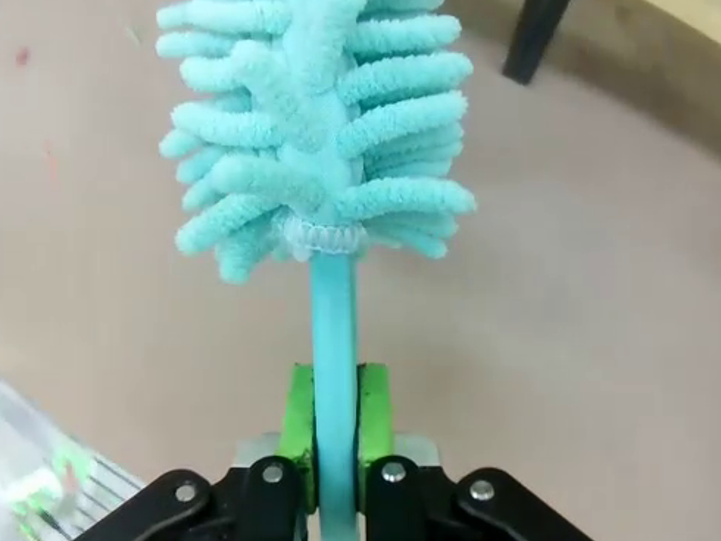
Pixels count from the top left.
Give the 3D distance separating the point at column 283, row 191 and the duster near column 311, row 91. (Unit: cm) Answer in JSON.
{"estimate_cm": 1.9}
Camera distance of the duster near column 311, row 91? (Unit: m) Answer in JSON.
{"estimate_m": 0.094}
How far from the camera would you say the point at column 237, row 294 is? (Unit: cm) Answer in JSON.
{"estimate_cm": 40.3}
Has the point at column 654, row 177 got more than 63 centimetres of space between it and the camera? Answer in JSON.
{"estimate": false}
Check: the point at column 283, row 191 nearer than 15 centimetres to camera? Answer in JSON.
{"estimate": true}
